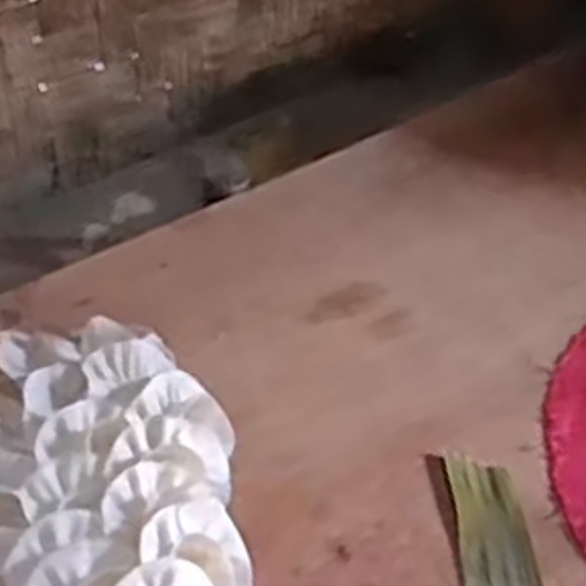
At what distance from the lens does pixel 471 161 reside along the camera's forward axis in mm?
923

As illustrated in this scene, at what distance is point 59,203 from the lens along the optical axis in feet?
3.334

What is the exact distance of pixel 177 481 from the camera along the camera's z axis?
0.659 meters

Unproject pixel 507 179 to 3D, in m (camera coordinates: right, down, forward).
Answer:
(0.167, -0.087, 0.917)

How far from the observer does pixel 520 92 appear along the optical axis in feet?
3.120

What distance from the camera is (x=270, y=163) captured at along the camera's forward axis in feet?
3.547

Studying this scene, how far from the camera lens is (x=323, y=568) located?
64.9 centimetres

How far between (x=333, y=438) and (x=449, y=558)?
0.110m

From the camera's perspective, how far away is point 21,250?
96.9 cm

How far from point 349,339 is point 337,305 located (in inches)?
1.09

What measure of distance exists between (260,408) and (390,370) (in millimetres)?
97

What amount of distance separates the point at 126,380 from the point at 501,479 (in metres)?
0.236

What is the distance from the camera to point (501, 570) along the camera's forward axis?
25.68 inches

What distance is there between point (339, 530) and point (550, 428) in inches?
6.37

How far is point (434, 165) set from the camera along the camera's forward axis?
3.017 feet

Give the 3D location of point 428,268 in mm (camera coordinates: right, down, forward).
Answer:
(98, -17, 849)

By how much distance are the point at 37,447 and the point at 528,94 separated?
50.4cm

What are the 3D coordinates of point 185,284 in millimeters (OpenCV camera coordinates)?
(-74, -5, 814)
